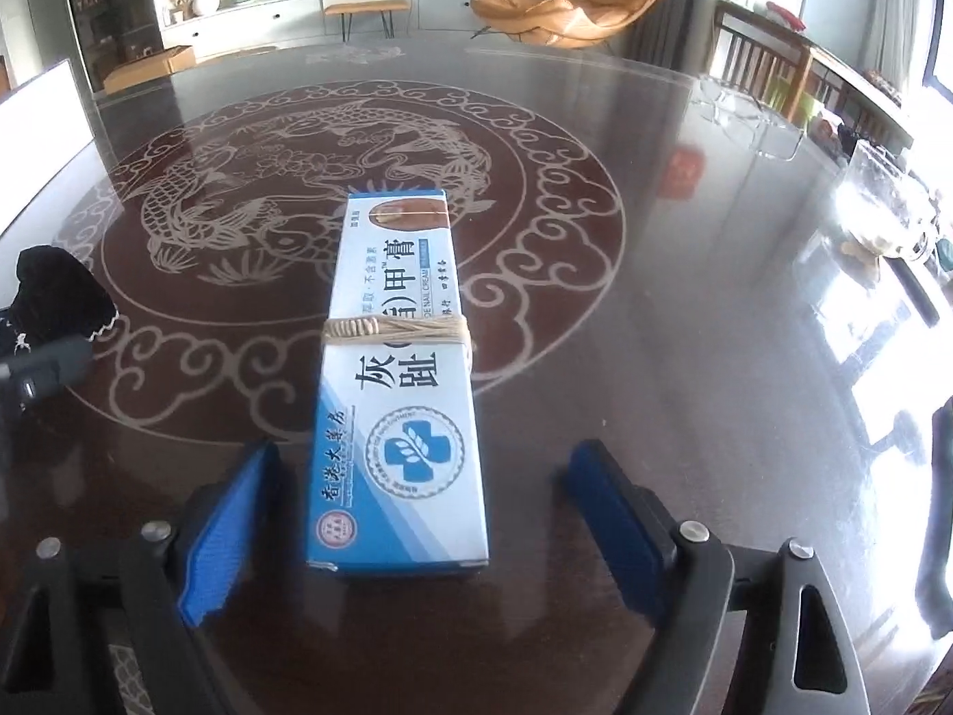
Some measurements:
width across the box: 1.6 inches
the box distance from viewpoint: 4.2 inches
